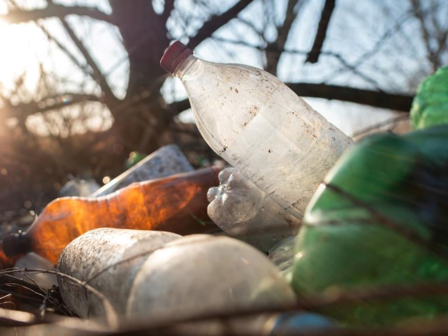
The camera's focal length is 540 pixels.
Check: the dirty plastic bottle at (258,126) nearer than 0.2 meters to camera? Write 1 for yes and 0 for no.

0

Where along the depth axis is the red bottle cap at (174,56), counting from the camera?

0.502 meters

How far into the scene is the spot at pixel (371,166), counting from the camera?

0.328 meters

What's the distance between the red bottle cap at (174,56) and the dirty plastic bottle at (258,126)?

0.106 meters

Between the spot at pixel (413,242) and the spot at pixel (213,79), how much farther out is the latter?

0.232 meters

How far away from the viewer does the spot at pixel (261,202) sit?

0.573 meters

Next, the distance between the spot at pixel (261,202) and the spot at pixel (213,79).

0.139 meters

